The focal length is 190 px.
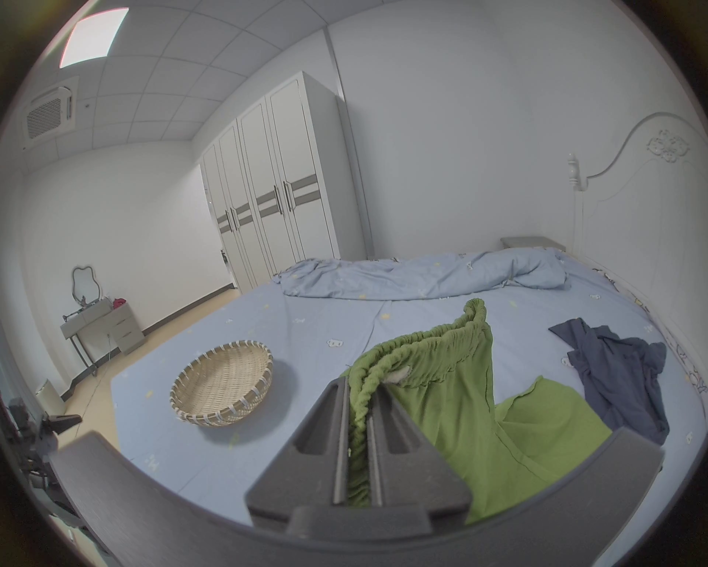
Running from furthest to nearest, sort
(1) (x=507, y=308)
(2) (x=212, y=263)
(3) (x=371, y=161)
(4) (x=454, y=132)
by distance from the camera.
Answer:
(2) (x=212, y=263) > (3) (x=371, y=161) > (4) (x=454, y=132) > (1) (x=507, y=308)

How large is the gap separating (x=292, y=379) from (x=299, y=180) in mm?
1314

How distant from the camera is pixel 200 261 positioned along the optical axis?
2.987 metres

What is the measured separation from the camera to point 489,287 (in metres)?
0.623

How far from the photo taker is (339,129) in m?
1.347

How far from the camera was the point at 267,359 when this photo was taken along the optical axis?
0.446m

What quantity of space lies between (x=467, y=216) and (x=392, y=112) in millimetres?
1045

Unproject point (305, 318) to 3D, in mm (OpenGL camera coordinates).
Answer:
(-186, -132, -716)

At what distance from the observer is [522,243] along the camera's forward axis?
3.392 ft

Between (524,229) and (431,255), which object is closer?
(431,255)

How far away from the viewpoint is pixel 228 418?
275 millimetres

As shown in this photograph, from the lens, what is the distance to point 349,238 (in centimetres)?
151.0

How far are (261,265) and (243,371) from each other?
1.543 metres

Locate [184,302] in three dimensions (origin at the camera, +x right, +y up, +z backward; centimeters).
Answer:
(-311.2, -34.0, -277.3)

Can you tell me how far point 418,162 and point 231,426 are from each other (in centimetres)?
180.3

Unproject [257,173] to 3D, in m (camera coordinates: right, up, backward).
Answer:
(-0.821, 0.930, -1.379)

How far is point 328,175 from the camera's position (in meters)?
1.241

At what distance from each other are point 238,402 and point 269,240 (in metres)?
1.568

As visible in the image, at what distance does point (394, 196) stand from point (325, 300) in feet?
3.820

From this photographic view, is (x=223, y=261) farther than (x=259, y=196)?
Yes

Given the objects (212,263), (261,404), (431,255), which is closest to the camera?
(261,404)

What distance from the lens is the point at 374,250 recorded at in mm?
1799

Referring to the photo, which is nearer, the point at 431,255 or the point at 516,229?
the point at 431,255
